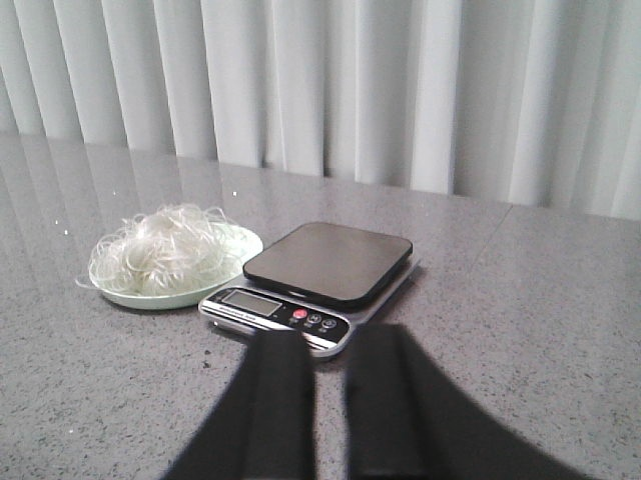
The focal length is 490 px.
Prompt: Of the surface at (542,75) and the surface at (14,35), which has the smaller depth?
Response: surface at (542,75)

Prompt: I'm checking: the surface at (569,465) further than 100 mm from the camera?
Response: Yes.

Prompt: Which object has the greater depth, the surface at (567,22) or the surface at (283,144)?
Response: surface at (283,144)

Prompt: Give me the direct distance from the surface at (283,144) to the surface at (567,22). Answer in mm.
Response: 470

Prompt: Distance of the surface at (266,209) from the lens in mm?
Response: 737

Prompt: Not the pixel distance, the real one: how far is the surface at (14,35) from the surface at (569,465) in mm?
Response: 1327

Prompt: What's the range from the camera to the surface at (619,34) in mm?
Response: 608

